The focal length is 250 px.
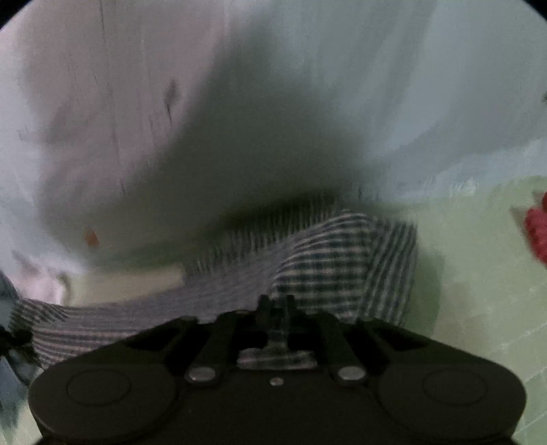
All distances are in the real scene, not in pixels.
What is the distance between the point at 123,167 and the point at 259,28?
0.682 feet

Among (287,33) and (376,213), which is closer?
(287,33)

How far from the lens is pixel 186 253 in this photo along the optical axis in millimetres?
380

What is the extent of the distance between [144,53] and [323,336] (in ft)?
0.916

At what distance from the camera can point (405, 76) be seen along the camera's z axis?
0.200 m

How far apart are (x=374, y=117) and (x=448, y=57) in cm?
12.2

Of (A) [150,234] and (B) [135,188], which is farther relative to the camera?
(A) [150,234]

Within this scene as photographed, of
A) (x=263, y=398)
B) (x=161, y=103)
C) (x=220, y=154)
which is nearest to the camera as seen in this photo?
(x=263, y=398)

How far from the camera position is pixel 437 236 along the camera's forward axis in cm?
27.5

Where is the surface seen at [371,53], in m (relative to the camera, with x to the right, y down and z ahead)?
(0.087, -0.174, 0.182)

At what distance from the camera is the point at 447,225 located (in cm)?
28.2

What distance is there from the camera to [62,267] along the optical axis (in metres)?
0.456

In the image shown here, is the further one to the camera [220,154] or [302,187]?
[302,187]

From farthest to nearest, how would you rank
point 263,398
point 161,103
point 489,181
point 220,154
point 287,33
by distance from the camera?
point 489,181
point 220,154
point 161,103
point 287,33
point 263,398

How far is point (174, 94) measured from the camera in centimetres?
19.9

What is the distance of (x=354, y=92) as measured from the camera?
0.701 ft

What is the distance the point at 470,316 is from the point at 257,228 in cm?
27.3

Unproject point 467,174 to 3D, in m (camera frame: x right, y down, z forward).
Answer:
(0.290, -0.098, 0.303)

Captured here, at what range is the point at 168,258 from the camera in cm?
39.3

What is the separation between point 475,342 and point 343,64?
0.944 ft

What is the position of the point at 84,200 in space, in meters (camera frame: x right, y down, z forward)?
(-0.272, -0.054, 0.279)

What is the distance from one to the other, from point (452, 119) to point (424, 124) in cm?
4.7

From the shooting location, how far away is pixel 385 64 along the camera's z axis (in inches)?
7.48
